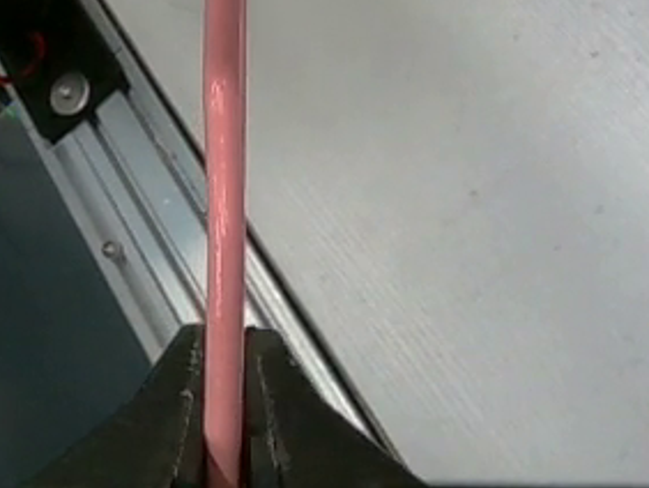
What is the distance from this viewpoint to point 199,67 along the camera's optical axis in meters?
0.538

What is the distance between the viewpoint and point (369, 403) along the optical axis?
1.543ft

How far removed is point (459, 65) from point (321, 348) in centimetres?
16.5

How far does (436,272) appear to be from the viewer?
1.533ft

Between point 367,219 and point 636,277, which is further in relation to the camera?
point 367,219

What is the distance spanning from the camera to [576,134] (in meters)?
0.452

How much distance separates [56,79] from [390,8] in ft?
0.733

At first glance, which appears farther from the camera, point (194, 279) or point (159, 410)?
point (194, 279)

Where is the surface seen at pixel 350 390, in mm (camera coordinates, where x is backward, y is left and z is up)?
(-475, -13, -75)

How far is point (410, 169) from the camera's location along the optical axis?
0.481 m

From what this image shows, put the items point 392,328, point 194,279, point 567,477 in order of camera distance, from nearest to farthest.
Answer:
point 567,477, point 392,328, point 194,279

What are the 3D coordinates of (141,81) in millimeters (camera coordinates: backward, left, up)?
(-553, 114, 101)

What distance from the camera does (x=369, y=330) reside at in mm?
476

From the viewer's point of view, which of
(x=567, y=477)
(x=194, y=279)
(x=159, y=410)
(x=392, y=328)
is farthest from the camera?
(x=194, y=279)

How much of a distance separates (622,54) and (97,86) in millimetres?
308

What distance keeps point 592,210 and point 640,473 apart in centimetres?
12.1

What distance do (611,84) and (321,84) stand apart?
0.152 m

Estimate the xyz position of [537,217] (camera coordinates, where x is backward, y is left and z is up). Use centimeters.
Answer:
(-45.3, -10.2, 1.3)

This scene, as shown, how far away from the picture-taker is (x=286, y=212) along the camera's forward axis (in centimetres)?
50.4

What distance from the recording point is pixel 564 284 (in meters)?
0.444

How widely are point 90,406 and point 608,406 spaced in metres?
0.288

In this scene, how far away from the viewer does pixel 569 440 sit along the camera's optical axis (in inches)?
17.05

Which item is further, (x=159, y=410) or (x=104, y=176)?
(x=104, y=176)
